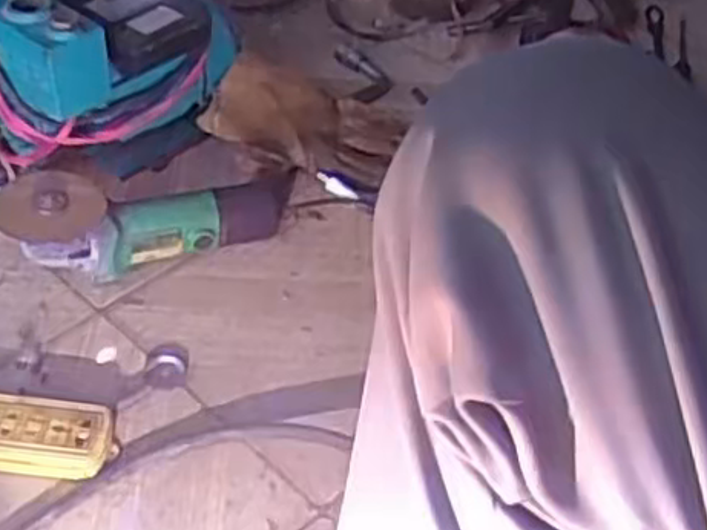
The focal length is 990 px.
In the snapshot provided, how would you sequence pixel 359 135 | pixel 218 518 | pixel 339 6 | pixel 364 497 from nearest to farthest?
pixel 364 497, pixel 218 518, pixel 359 135, pixel 339 6

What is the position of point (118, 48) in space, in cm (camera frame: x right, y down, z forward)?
(-23.0, -21.3, 96.0)

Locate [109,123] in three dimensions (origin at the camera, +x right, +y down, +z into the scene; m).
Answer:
(-0.246, -0.143, 0.989)

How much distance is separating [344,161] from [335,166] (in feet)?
0.04

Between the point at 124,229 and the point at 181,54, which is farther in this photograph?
the point at 181,54

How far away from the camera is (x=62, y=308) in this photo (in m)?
0.91

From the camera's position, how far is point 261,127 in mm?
1059

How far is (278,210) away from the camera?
100.6 centimetres

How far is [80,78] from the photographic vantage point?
0.90m

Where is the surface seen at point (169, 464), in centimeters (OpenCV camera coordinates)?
(-14.7, 15.9, 79.9)

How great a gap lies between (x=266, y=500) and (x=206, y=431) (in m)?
0.08

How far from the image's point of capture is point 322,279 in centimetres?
98.0

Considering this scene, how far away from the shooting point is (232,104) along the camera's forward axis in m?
1.07

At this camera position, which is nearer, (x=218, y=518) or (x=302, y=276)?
(x=218, y=518)

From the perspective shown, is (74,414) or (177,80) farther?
(177,80)

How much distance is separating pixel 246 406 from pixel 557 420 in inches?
20.32

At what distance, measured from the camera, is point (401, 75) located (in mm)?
1267

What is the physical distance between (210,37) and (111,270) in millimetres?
296

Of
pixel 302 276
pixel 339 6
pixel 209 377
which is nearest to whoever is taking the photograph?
pixel 209 377

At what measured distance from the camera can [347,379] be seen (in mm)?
893

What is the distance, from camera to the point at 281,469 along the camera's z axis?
0.81m

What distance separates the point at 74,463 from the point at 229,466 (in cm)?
12.1

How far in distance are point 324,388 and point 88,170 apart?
34.7 centimetres
